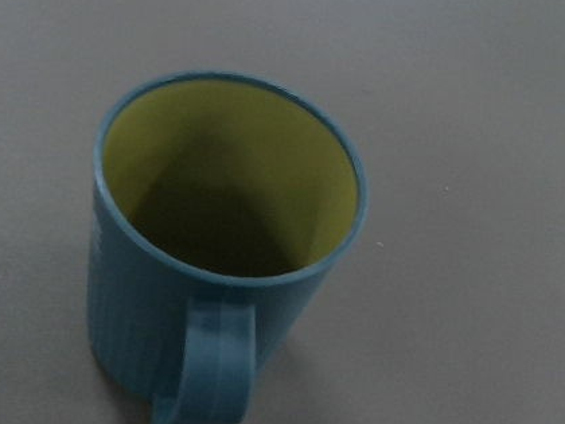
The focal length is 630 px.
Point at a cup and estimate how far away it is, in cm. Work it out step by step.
Pixel: (232, 191)
Opposite edges: (108, 373), (284, 89)
Span in the image = √((284 - 108)² + (373 - 89)²) = 334 px
Actual span ≈ 11.6 cm
Depth = focal length · actual span / span in the image = 630 · 11.6 / 334 = 21.9 cm
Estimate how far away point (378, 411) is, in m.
0.244
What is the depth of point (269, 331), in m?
0.182
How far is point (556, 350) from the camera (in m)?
0.278
